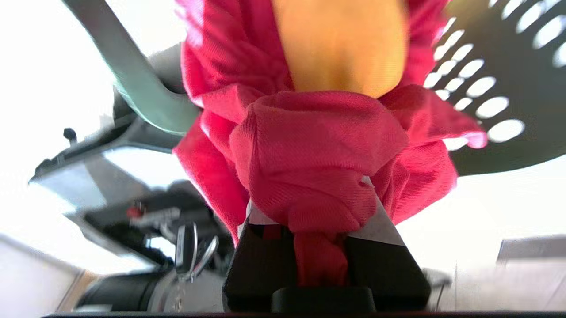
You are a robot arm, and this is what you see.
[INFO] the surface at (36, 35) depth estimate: 51.0 cm
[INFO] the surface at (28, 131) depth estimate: 67.9 cm
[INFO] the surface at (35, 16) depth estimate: 48.6 cm
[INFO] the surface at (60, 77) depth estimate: 56.5 cm
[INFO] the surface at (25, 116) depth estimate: 64.7 cm
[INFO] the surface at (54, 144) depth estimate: 70.3 cm
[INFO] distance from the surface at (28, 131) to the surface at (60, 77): 22.5 cm
